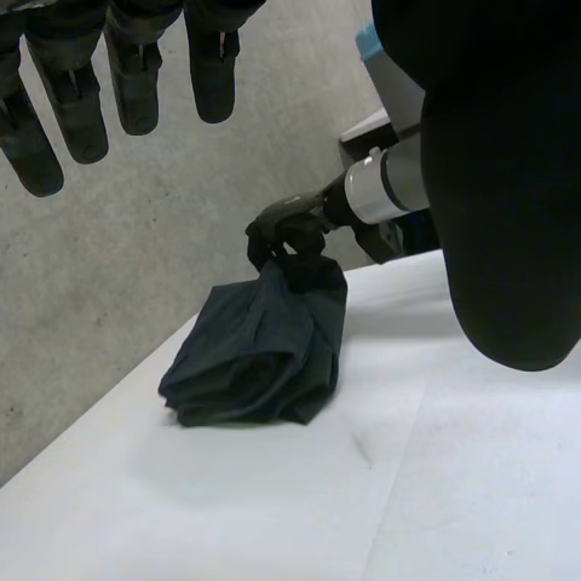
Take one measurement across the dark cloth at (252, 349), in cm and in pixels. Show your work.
Physical size: about 15.5 cm
Opposite edges: (251, 281), (254, 421)
Size in the image = sqrt((254 - 251)^2 + (421 - 281)^2) = 140 px
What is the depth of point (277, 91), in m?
1.434
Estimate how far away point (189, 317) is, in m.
0.980
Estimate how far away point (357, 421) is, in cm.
42.1
